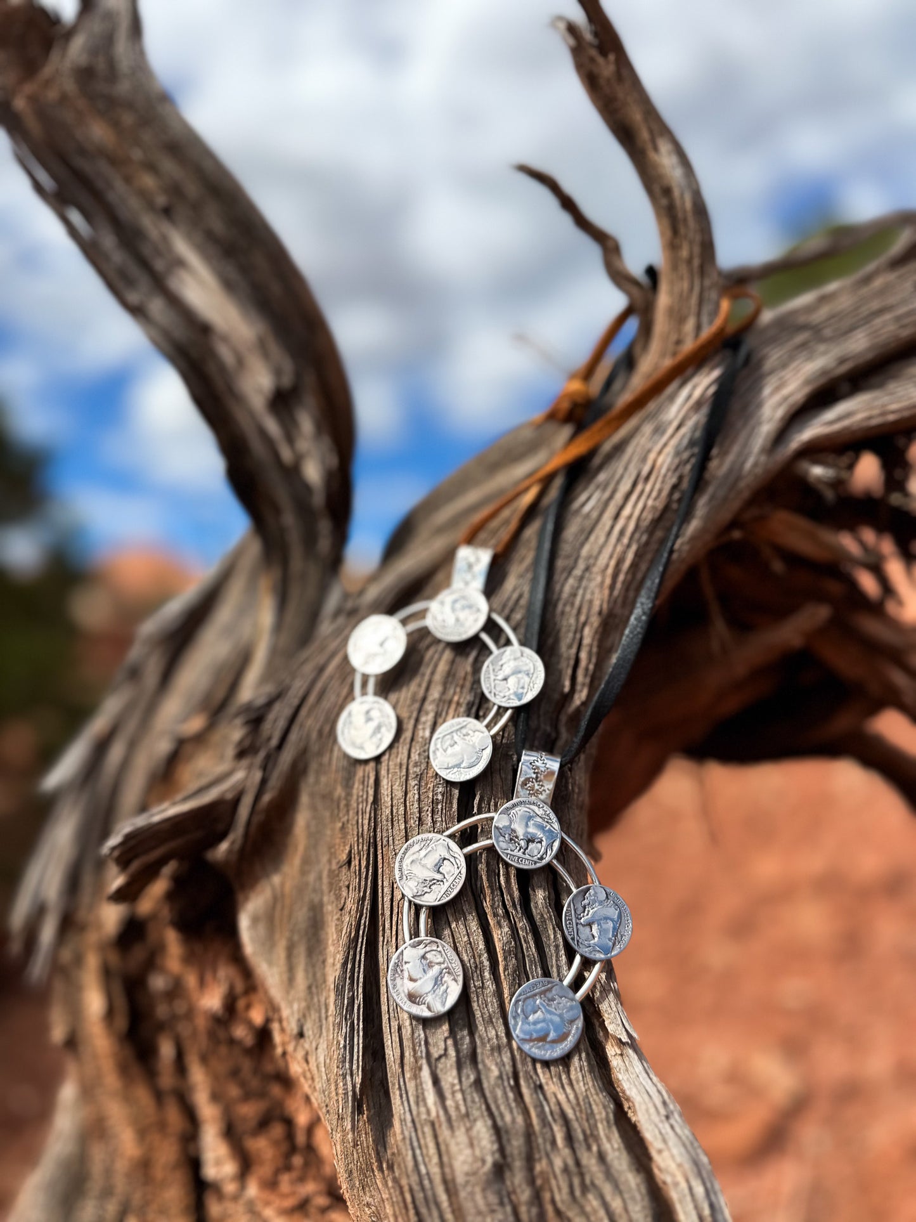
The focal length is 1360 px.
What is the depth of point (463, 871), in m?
0.367
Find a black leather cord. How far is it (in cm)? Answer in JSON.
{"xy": [655, 567], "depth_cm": 42.8}
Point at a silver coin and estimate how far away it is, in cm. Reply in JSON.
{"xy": [425, 976], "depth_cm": 35.3}
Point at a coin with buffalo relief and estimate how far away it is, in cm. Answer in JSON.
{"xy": [545, 1020], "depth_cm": 34.4}
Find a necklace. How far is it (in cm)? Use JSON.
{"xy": [539, 822], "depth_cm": 37.3}
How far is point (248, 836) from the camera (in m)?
0.440
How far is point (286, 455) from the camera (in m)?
0.523
